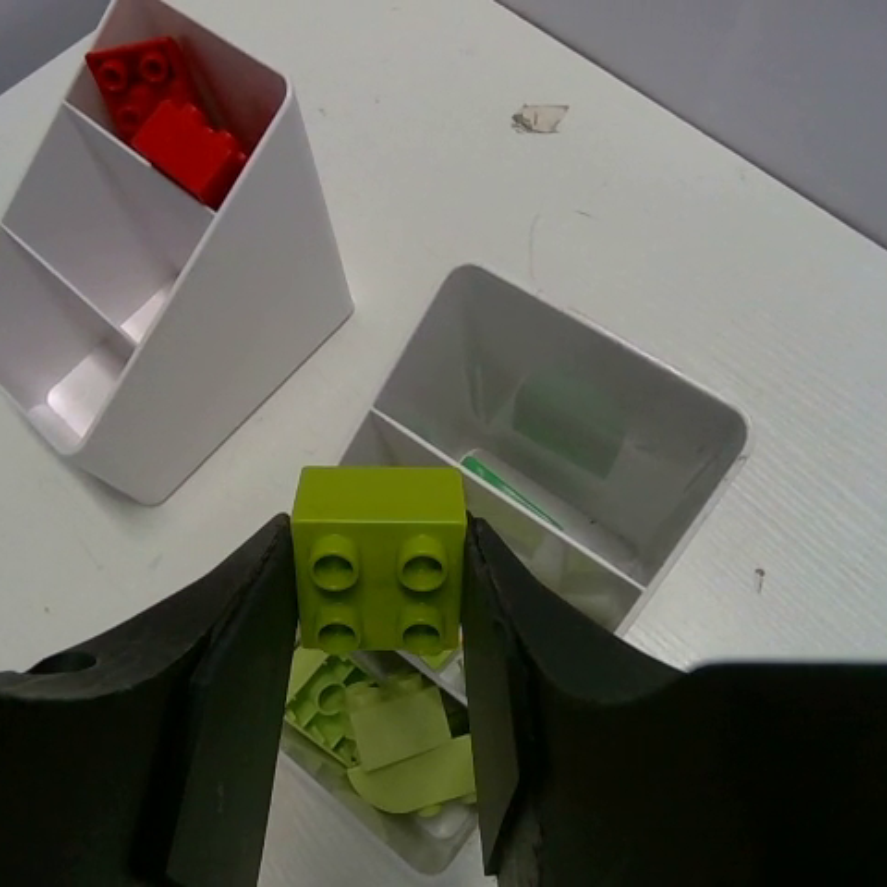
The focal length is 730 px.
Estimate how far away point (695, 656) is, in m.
0.287
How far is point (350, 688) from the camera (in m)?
0.252
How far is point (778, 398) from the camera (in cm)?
32.3
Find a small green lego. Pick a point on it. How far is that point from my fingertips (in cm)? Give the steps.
Where the fingertips would meet: at (381, 535), depth ≈ 14.9 cm
Small green lego: at (377, 531), depth ≈ 13.0 cm
Forward = object depth − fingertip depth = 13.0 − 14.9 = -1.9 cm
Right of the fingertips ≈ 0.0 cm
Down from the fingertips ≈ -0.3 cm
Total distance = √(forward² + right² + down²) = √((-1.9)² + 0.0² + (-0.3)²) = 1.9 cm
